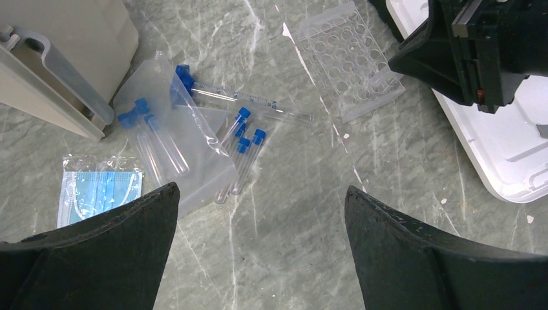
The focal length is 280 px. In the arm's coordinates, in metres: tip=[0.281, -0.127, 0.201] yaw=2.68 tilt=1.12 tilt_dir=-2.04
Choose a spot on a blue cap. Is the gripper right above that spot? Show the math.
Blue cap: pixel (259, 135)
Going straight down, the gripper lands at: (263, 207)
Gap right in the picture ≈ -0.007 m
Gap up in the picture ≈ 0.085 m
Picture right, in the arm's axes = (cos(yaw), sin(yaw)) = (cos(2.68), sin(2.68)) = (-0.895, 0.445)
Picture up, in the arm's axes = (-sin(yaw), cos(yaw)) = (-0.445, -0.895)
Move = gap right × picture right + gap up × picture up = -0.007 × (-0.895, 0.445) + 0.085 × (-0.445, -0.895) = (-0.032, -0.079) m
Goal = tip + move = (0.281, -0.127) + (-0.032, -0.079) = (0.249, -0.206) m
Length of the move = √((-0.032)² + (-0.079)²) = 0.085 m
Lined up (within 0.02 m)? 0.085 ≥ 0.02, so no
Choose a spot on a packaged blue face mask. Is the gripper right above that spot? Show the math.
Packaged blue face mask: pixel (95, 190)
Going straight down, the gripper lands at: (263, 207)
Gap right in the picture ≈ -0.202 m
Gap up in the picture ≈ 0.016 m
Picture right, in the arm's axes = (cos(yaw), sin(yaw)) = (cos(2.68), sin(2.68)) = (-0.895, 0.445)
Picture up, in the arm's axes = (-sin(yaw), cos(yaw)) = (-0.445, -0.895)
Move = gap right × picture right + gap up × picture up = -0.202 × (-0.895, 0.445) + 0.016 × (-0.445, -0.895) = (0.174, -0.104) m
Goal = tip + move = (0.281, -0.127) + (0.174, -0.104) = (0.455, -0.231) m
Length of the move = √(0.174² + (-0.104)²) = 0.203 m
Lined up (within 0.02 m)? 0.203 ≥ 0.02, so no
